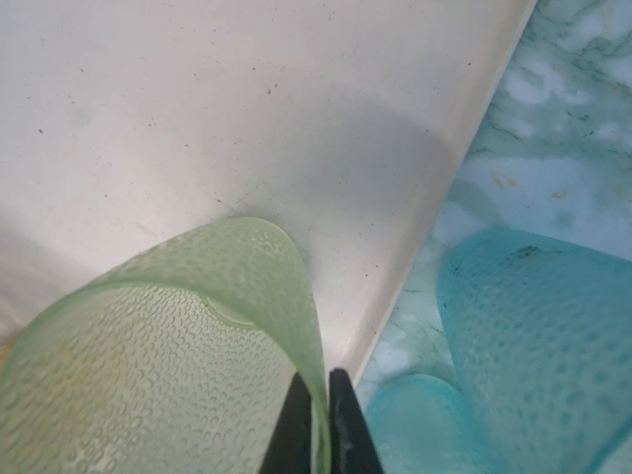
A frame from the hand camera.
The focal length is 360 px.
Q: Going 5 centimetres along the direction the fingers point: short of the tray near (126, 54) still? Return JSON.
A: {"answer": true}
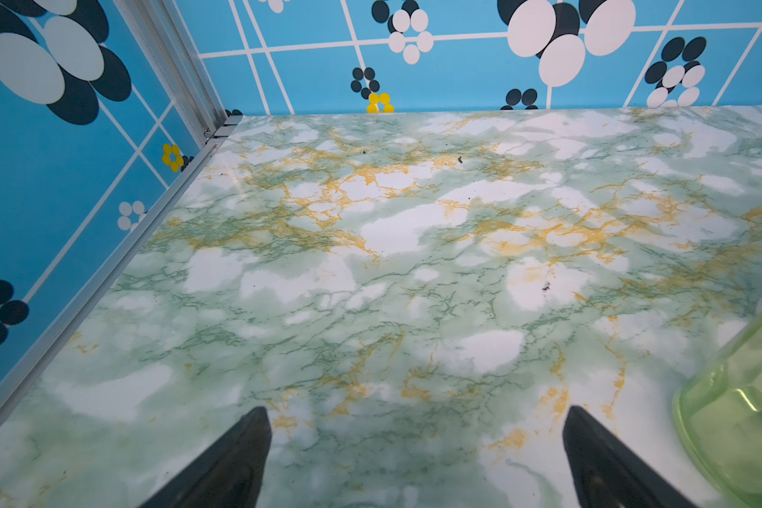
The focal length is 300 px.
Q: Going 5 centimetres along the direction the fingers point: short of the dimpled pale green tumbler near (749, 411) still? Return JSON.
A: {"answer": false}
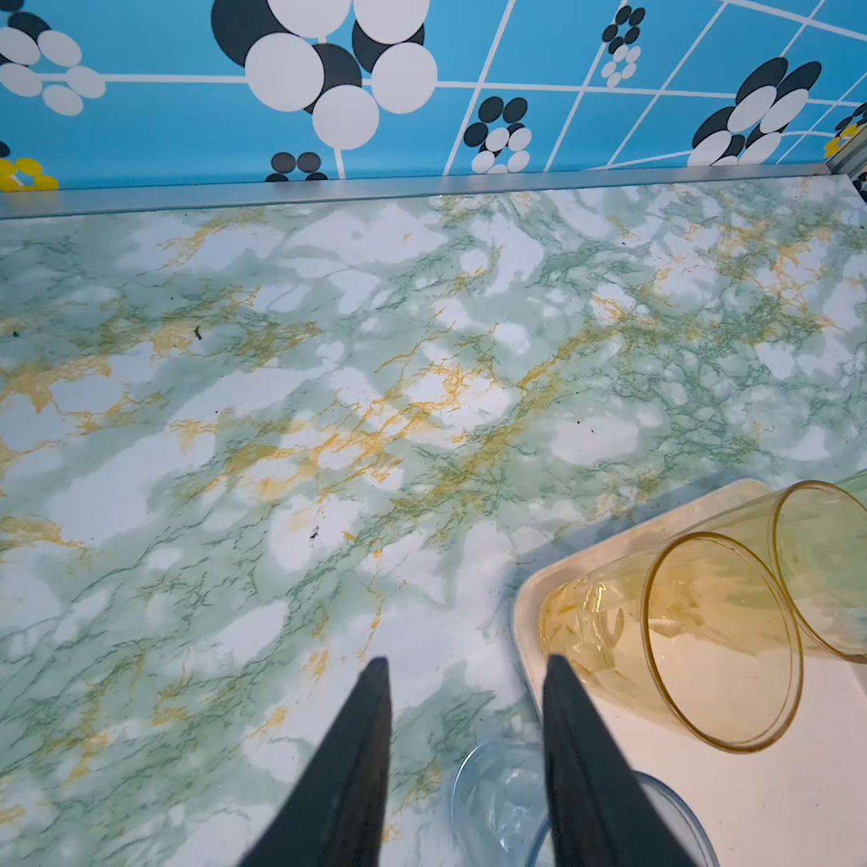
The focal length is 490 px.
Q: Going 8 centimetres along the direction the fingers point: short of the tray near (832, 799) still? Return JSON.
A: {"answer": true}
